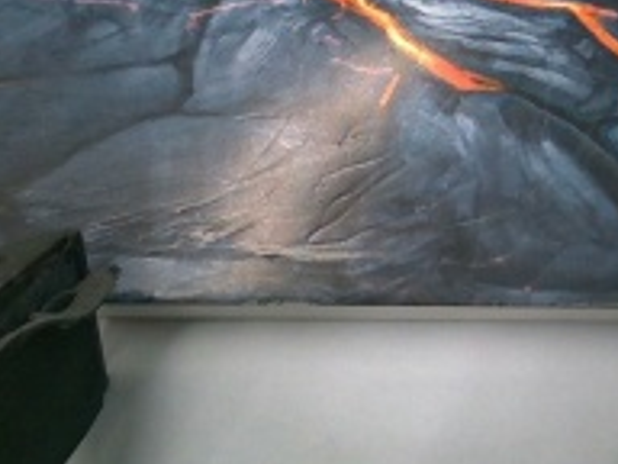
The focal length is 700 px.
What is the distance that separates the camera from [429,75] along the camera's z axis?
0.10 m

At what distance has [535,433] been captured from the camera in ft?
0.29

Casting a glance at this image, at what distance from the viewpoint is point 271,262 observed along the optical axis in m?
0.10

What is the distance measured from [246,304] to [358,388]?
0.74 inches

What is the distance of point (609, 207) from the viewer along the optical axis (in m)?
0.09

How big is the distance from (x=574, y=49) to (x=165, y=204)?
6.5cm

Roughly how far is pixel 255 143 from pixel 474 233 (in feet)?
0.11

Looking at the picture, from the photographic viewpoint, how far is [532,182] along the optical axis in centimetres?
9.7

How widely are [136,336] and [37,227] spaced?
0.02 meters

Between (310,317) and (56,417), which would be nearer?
(56,417)

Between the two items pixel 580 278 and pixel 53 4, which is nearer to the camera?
pixel 580 278

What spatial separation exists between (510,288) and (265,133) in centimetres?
4.1

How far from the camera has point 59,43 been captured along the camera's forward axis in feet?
0.37

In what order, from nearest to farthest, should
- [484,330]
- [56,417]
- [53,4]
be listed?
[56,417], [484,330], [53,4]

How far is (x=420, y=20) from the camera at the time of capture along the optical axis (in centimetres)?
10.9

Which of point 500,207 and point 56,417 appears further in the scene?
point 500,207

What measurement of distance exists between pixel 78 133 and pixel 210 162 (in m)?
0.02

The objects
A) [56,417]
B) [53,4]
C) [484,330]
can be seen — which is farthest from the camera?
[53,4]

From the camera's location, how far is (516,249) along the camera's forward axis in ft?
0.30

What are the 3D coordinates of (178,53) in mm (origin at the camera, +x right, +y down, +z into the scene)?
(-19, -27, 110)

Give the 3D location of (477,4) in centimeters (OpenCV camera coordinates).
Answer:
(2.7, -3.6, 11.0)

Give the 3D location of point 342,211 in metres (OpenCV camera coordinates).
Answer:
(0.005, -0.003, 0.098)

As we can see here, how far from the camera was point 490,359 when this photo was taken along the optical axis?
9.3 cm
